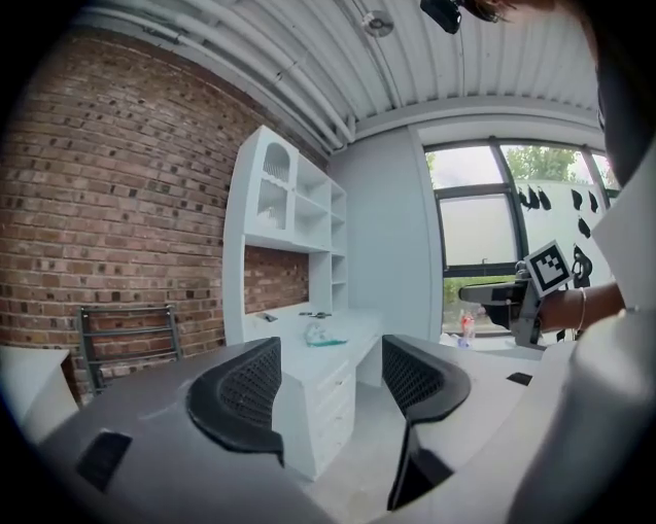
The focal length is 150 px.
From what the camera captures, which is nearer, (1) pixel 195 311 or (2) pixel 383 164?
(1) pixel 195 311

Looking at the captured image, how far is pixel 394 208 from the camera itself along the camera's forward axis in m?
1.431

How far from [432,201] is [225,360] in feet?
5.553

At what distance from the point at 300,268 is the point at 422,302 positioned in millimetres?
1151

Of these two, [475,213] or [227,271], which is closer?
[227,271]

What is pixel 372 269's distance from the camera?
4.915 ft

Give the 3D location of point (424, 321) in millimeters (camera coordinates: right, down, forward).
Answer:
(866, 540, 1213)

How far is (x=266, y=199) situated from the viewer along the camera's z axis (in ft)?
2.448

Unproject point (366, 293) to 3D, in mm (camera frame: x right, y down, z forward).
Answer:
(377, 318, 1503)

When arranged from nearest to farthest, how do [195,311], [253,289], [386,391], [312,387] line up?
[312,387], [195,311], [253,289], [386,391]

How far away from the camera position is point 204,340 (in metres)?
0.696

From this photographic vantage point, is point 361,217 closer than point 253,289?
No

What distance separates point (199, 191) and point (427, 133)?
229.4 centimetres

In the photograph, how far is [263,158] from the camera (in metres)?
0.713

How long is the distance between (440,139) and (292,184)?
1.956 m

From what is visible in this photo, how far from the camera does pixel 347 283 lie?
1.474m

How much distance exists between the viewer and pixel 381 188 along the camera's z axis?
151.4 centimetres

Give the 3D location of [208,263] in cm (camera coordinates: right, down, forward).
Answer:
(-67.7, 0.6, 76.6)

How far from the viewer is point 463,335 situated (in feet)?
3.861

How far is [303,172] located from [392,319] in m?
1.529

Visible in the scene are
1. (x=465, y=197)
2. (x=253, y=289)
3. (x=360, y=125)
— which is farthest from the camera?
(x=360, y=125)

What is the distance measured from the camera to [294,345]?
0.664m

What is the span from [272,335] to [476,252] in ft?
6.381
